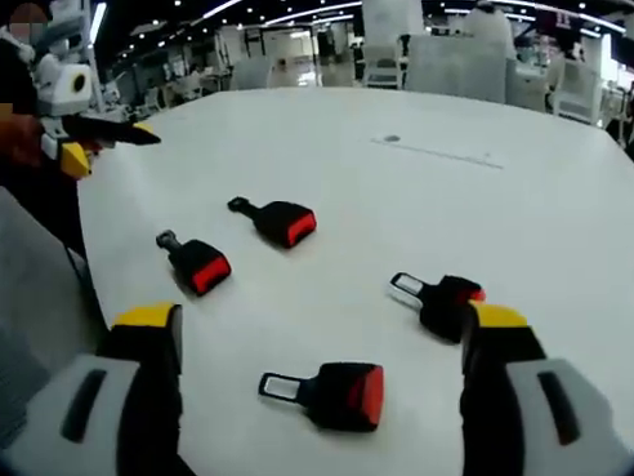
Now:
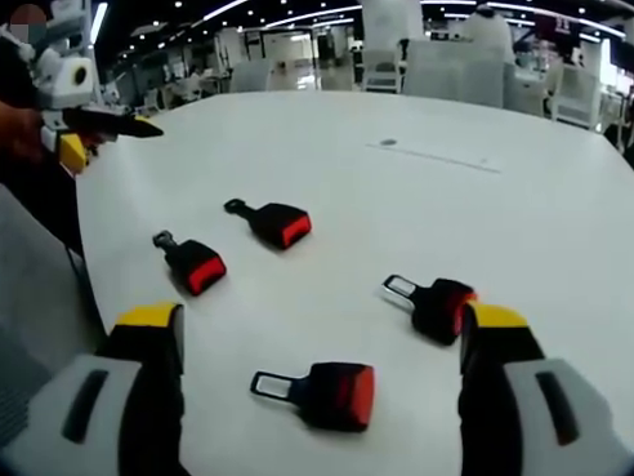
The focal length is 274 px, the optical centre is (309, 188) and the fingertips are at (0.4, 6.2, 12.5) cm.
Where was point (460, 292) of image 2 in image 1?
[468, 289]
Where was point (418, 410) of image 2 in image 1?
[425, 409]
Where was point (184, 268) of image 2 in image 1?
[188, 269]
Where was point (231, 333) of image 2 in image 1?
[237, 333]
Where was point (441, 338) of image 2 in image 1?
[449, 336]
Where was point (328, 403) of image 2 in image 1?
[339, 404]
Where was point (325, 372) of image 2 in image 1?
[334, 372]
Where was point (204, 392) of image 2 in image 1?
[210, 394]
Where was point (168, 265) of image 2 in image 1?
[171, 264]
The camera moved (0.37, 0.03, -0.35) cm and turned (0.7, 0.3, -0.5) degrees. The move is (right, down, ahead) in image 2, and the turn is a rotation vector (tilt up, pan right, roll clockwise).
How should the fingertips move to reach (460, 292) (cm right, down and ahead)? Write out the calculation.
Match in image 1: (468, 289)
Lens distortion: too large to triangulate
Depth by eye ~ 18.9 cm
Right of the camera ~ 12.4 cm
Down from the camera ~ 8.5 cm
Offset = (right, down, depth) - fingertips = (12.4, 8.5, 18.9) - (0.4, 6.2, 12.5) = (12.0, 2.3, 6.4) cm
Between the fingers? no
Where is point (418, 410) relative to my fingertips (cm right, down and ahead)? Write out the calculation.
Match in image 1: (425, 409)
Lens distortion: too large to triangulate
Depth by eye ~ 13.3 cm
Right of the camera ~ 7.6 cm
Down from the camera ~ 15.6 cm
Offset = (right, down, depth) - fingertips = (7.6, 15.6, 13.3) - (0.4, 6.2, 12.5) = (7.2, 9.4, 0.8) cm
Between the fingers? no
